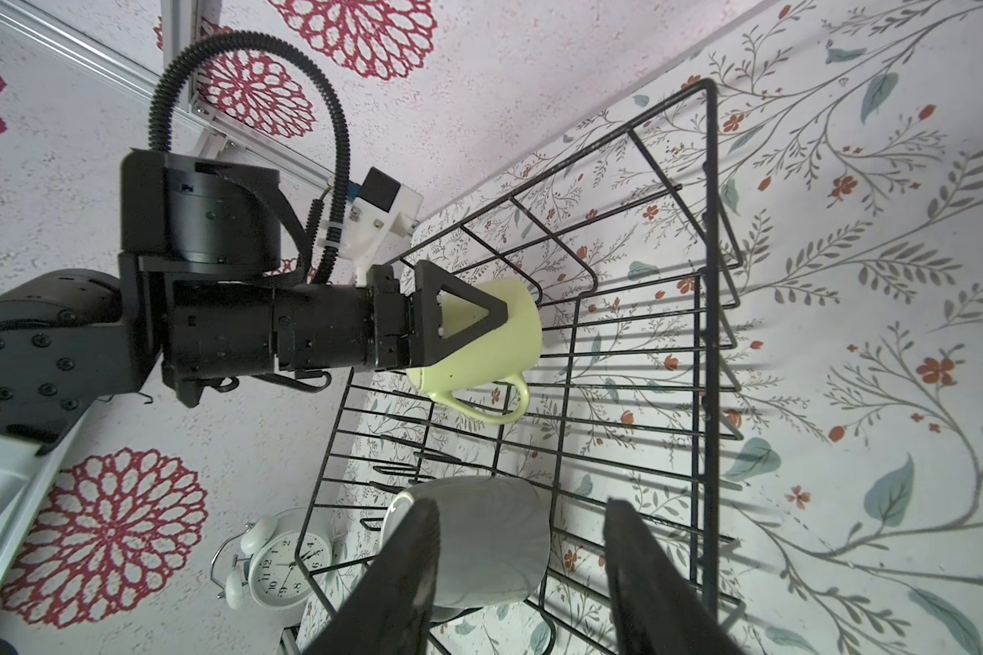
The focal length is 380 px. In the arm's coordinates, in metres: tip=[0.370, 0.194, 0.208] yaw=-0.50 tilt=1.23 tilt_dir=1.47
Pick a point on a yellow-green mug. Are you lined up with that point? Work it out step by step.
Yellow-green mug: at (504, 353)
Going straight down, the gripper lands at: (796, 555)
Gap right in the picture ≈ -0.128 m
Gap up in the picture ≈ 0.125 m
Picture right, in the arm's axes = (cos(yaw), sin(yaw)) = (cos(-0.50), sin(-0.50)) = (0.878, -0.479)
Picture up, in the arm's axes = (-sin(yaw), cos(yaw)) = (0.479, 0.878)
Move = gap right × picture right + gap up × picture up = -0.128 × (0.878, -0.479) + 0.125 × (0.479, 0.878) = (-0.053, 0.171) m
Goal = tip + move = (0.370, 0.194) + (-0.053, 0.171) = (0.317, 0.365) m
Distance to move = √((-0.053)² + 0.171²) = 0.179 m
Lined up (within 0.02 m)? 0.179 ≥ 0.02, so no
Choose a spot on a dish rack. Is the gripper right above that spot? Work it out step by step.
Dish rack: at (424, 453)
Going straight down, the gripper lands at: (796, 555)
Gap right in the picture ≈ -0.364 m
Gap up in the picture ≈ 0.110 m
Picture right, in the arm's axes = (cos(yaw), sin(yaw)) = (cos(-0.50), sin(-0.50)) = (0.878, -0.479)
Picture up, in the arm's axes = (-sin(yaw), cos(yaw)) = (0.479, 0.878)
Move = gap right × picture right + gap up × picture up = -0.364 × (0.878, -0.479) + 0.110 × (0.479, 0.878) = (-0.267, 0.271) m
Goal = tip + move = (0.370, 0.194) + (-0.267, 0.271) = (0.103, 0.465) m
Distance to move = √((-0.267)² + 0.271²) = 0.380 m
Lined up (within 0.02 m)? 0.380 ≥ 0.02, so no
